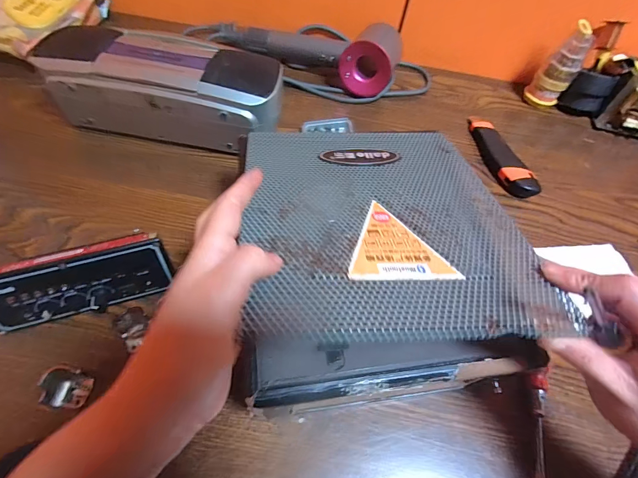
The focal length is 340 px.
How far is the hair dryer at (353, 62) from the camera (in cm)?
53.9
